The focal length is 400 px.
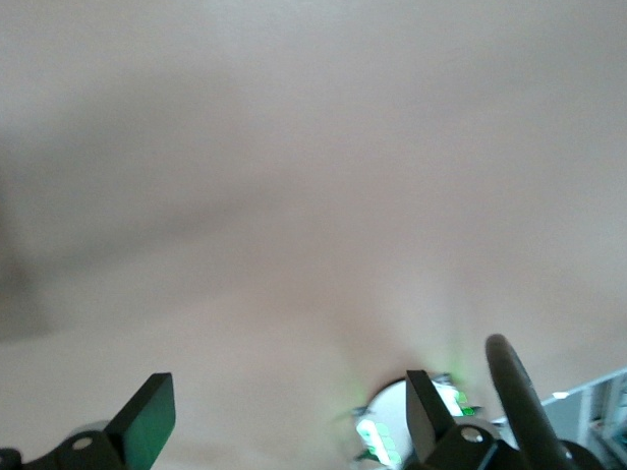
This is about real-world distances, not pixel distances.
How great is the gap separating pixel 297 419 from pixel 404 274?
32.2 cm

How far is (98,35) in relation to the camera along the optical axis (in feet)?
1.212

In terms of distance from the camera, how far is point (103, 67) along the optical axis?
382mm

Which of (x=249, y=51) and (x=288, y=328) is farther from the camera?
(x=288, y=328)

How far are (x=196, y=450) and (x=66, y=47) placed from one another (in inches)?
24.11

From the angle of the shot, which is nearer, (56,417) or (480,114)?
(480,114)

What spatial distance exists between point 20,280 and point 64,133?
0.626 ft

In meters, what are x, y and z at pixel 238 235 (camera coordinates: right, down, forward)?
(-0.094, 0.001, 0.495)

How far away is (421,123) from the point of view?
1.571 ft

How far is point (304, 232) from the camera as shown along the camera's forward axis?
0.514 meters

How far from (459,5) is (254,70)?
0.235 metres

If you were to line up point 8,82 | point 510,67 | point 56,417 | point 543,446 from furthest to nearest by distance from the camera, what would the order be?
1. point 56,417
2. point 510,67
3. point 8,82
4. point 543,446

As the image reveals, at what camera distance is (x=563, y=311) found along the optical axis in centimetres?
69.8

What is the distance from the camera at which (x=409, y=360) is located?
669mm

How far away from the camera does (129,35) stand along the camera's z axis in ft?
1.229

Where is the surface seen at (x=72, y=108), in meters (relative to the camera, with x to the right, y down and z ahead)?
(-0.241, -0.127, 0.392)

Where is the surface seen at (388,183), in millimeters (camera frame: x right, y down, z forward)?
(96, -66, 507)

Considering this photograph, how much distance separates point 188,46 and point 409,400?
0.384 m

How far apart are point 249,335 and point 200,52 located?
1.229 ft

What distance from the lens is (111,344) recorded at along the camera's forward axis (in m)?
0.529

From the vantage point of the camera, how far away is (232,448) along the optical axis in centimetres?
67.6

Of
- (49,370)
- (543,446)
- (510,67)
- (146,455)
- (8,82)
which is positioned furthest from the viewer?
(49,370)

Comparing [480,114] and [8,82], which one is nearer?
[8,82]
